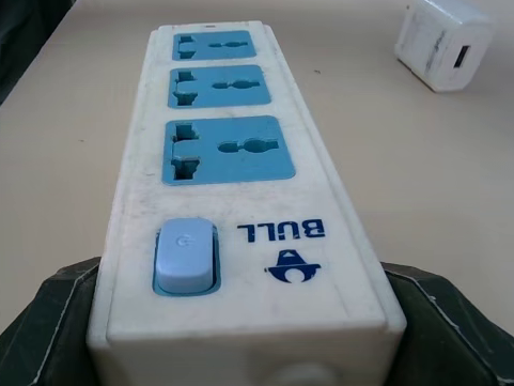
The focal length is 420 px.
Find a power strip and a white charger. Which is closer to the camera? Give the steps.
Power strip: at (245, 293), depth ≈ 7.4 cm
White charger: at (445, 39), depth ≈ 22.5 cm
Depths: 7.4 < 22.5
Closer: power strip
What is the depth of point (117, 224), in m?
0.090
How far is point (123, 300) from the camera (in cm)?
7.4
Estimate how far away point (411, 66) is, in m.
0.256
